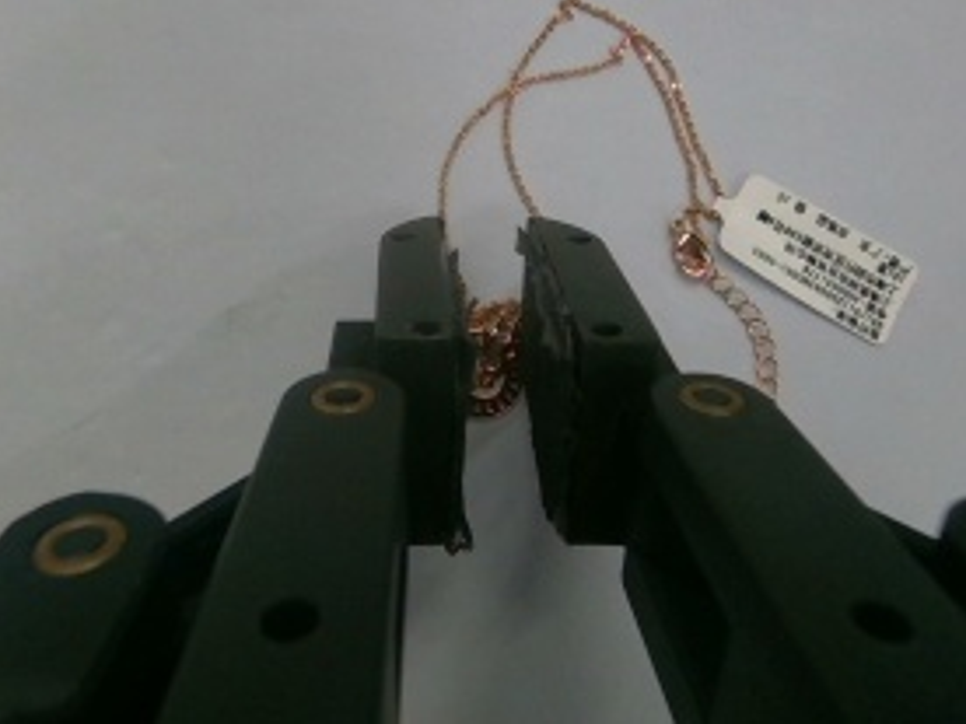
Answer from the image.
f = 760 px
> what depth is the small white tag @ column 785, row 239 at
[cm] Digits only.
11.8
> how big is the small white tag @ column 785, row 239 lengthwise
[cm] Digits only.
3.1
